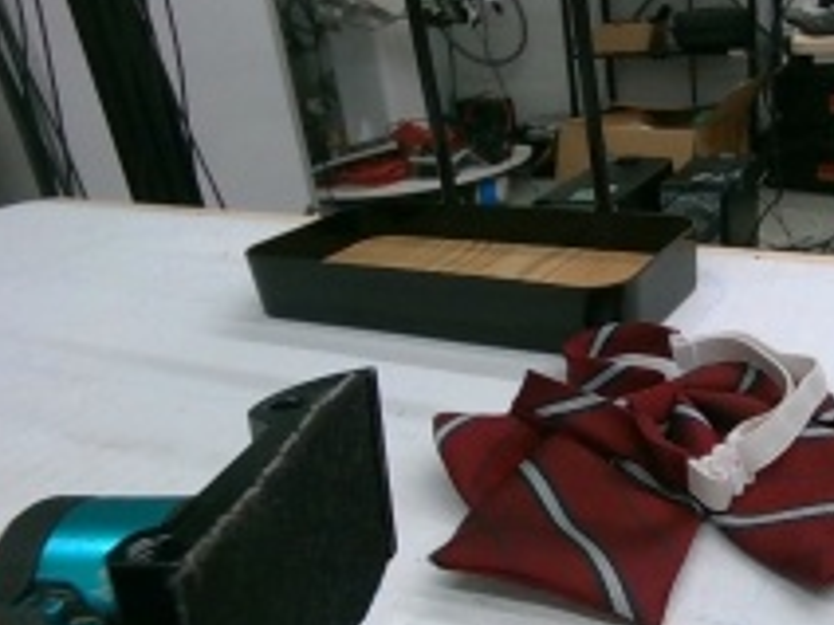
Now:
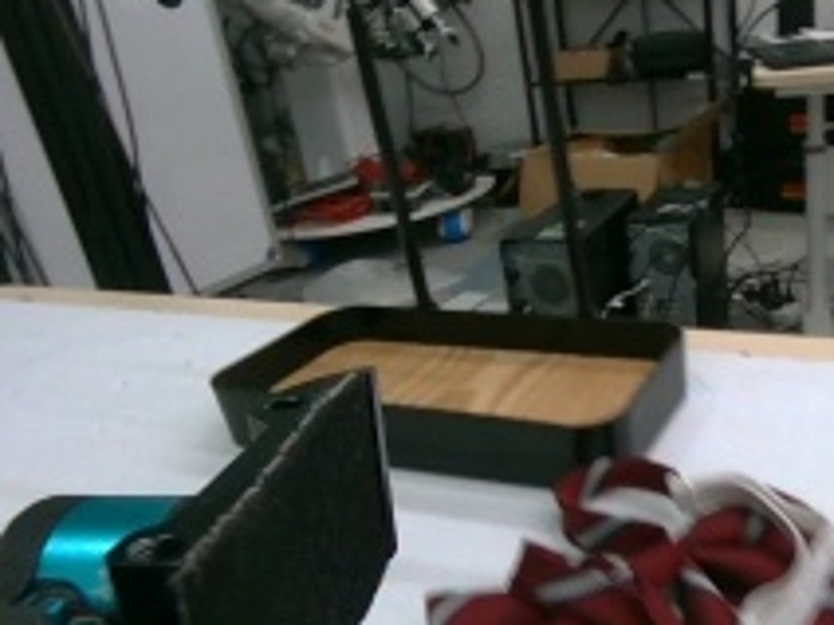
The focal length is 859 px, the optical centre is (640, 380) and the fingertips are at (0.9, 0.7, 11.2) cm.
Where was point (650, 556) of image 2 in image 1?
[646, 393]
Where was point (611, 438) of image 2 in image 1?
[620, 304]
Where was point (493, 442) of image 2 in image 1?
[509, 317]
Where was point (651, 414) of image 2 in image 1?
[662, 295]
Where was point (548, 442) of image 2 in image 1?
[561, 316]
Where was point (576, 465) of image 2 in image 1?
[585, 329]
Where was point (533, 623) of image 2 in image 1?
[531, 438]
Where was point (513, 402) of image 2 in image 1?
[530, 284]
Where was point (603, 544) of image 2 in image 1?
[604, 386]
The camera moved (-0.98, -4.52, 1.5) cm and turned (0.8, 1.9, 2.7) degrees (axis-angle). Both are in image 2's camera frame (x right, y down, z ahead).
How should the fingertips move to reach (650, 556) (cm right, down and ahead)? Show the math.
Same point in image 1: (646, 393)
Lens distortion: small
Corrected for the turn = (646, 393) rotated by (-0.8, -1.9, -2.7) degrees = (618, 405)
Parallax in y = 405 - 556 = -151 px
Pixels from centre = 405 - 380 = 25 px
Depth = (focal length * move down - pixels from centre * move ahead) / parallax = (859 * (-4.52) - 25 * 1.5) / (-151) = (-3882.68 - 37.5) / (-151) = -3920.18 / (-151) = 26.0 cm
Right of the camera = (x - centre x) * depth / focal length = (650 - 640) * 26.0 / 859 = 0.3 cm
Down from the camera = (y - centre y) * depth / focal length = (556 - 380) * 26.0 / 859 = 5.3 cm
Offset = (right, down, depth) - fingertips = (0.3, 5.3, 26.0) - (0.9, 0.7, 11.2) = (-0.6, 4.6, 14.8) cm
Would closing now pinch that exact spot? no
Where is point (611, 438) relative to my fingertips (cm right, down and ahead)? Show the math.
Same point in image 1: (620, 304)
Lens distortion: small
Corrected for the turn = (620, 304) rotated by (-0.8, -1.9, -2.7) degrees = (588, 318)
Parallax in y = 318 - 438 = -120 px
Pixels from centre = 318 - 380 = -62 px
Depth = (focal length * move down - pixels from centre * move ahead) / parallax = (859 * (-4.52) - (-62) * 1.5) / (-120) = (-3882.68 - (-93)) / (-120) = -3789.68 / (-120) = 31.6 cm
Right of the camera = (x - centre x) * depth / focal length = (611 - 640) * 31.6 / 859 = -1.1 cm
Down from the camera = (y - centre y) * depth / focal length = (438 - 380) * 31.6 / 859 = 2.1 cm
Offset = (right, down, depth) - fingertips = (-1.1, 2.1, 31.6) - (0.9, 0.7, 11.2) = (-2.0, 1.4, 20.4) cm
Would closing now pinch that exact spot? no
